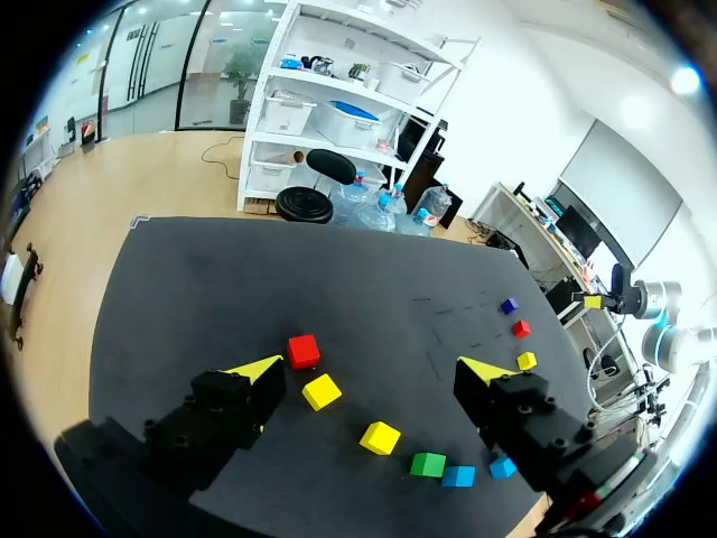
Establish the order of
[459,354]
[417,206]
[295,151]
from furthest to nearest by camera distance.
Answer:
[417,206] → [295,151] → [459,354]

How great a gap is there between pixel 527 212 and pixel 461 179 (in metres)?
0.83

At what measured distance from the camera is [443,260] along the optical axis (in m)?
0.55

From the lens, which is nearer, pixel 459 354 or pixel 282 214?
pixel 459 354

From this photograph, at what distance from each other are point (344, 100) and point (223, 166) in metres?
1.21

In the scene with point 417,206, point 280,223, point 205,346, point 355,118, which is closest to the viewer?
point 205,346

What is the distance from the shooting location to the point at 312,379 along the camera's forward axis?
25.7 centimetres

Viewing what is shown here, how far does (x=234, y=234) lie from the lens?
1.140ft

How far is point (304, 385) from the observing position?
24.8 cm

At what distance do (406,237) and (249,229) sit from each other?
0.35 m

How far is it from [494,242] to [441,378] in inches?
103.31

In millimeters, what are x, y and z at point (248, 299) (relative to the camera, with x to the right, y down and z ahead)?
(-163, 35, 288)

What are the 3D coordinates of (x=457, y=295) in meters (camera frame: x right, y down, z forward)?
(0.190, 0.046, 0.481)

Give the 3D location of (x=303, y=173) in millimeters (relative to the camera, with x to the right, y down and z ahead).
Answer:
(-426, -649, 1381)

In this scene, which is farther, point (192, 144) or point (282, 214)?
point (192, 144)

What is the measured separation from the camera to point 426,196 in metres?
2.09

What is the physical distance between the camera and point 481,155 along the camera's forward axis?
2.09 metres

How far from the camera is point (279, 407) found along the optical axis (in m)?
0.22

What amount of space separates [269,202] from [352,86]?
977 millimetres

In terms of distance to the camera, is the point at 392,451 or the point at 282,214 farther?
the point at 282,214

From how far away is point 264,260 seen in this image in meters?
0.34

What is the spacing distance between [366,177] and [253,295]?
1.61 metres

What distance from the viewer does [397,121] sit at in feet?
5.50
